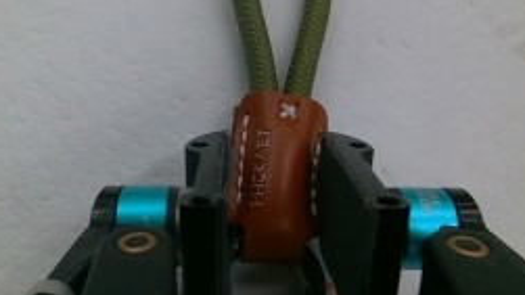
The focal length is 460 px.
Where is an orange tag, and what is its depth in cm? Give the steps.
Location: (281, 122)
Opposite edges: (264, 262), (284, 94)
Size in pixels = sqrt((284 - 264)^2 + (262 - 94)^2) = 169 px
Physical size: about 3.5 cm
Distance from the camera = focal length * physical size / size in pixels = 460 * 3.5 / 169 = 9.5 cm
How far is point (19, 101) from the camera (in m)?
0.12
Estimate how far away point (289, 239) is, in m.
0.09
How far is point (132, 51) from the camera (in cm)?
12.5
